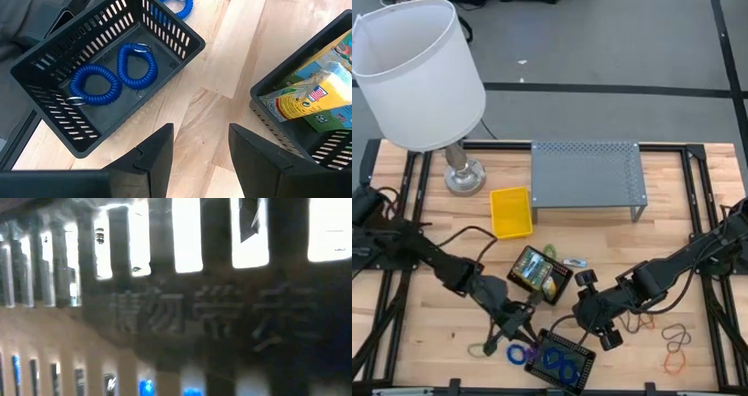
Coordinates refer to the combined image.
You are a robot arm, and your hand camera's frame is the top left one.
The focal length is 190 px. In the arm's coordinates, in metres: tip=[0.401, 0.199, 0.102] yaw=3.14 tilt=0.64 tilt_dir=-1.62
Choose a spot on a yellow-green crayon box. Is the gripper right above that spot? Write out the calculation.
Yellow-green crayon box: pixel (318, 96)
Going straight down, the gripper lands at: (192, 140)
Error right in the image ≈ 0.092 m
Error up in the image ≈ 0.028 m
Image right, in the arm's axes = (cos(yaw), sin(yaw)) = (cos(3.14), sin(3.14)) = (-1.000, 0.002)
Image up, in the arm's axes = (-sin(yaw), cos(yaw)) = (-0.002, -1.000)
Move = error right * image right + error up * image up = 0.092 * (-1.000, 0.002) + 0.028 * (-0.002, -1.000) = (-0.092, -0.028) m
New position = tip + move = (0.401, 0.199) + (-0.092, -0.028) = (0.309, 0.171) m
Distance to move = sqrt((-0.092)^2 + (-0.028)^2) = 0.096 m
Lined up (within 0.02 m)? 0.096 >= 0.02, so no
